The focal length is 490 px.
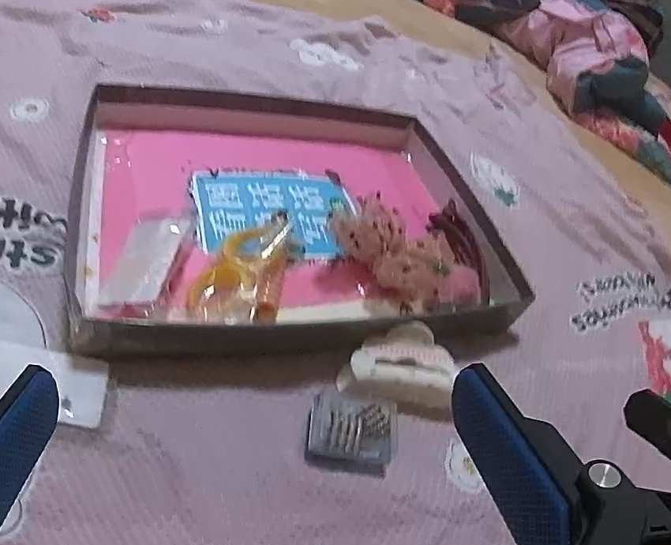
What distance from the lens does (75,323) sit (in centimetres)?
20.4

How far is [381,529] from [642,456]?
0.230 m

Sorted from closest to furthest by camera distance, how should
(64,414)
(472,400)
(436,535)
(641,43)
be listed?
(472,400) → (64,414) → (436,535) → (641,43)

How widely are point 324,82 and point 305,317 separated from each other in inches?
12.16

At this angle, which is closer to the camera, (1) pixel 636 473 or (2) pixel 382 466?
(2) pixel 382 466

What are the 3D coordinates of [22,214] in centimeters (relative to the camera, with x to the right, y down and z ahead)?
(-19.4, -3.4, 25.6)

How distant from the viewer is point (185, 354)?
0.241 meters

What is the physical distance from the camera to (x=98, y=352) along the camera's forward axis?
222 millimetres

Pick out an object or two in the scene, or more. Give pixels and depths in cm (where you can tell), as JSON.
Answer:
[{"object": "dark shallow box", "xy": [293, 337], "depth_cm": 25.4}, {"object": "flat clear packet", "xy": [82, 392]}]

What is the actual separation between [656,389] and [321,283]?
319 millimetres

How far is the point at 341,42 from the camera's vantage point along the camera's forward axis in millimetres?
598

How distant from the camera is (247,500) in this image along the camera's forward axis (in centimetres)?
20.6

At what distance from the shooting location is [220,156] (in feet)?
1.218

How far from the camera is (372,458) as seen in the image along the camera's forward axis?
23.7 cm

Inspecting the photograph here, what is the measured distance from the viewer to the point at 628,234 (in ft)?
1.719

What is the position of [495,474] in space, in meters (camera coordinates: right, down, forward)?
(0.036, 0.044, 0.097)

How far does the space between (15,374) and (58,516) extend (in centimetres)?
7.4

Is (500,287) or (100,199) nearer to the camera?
(100,199)
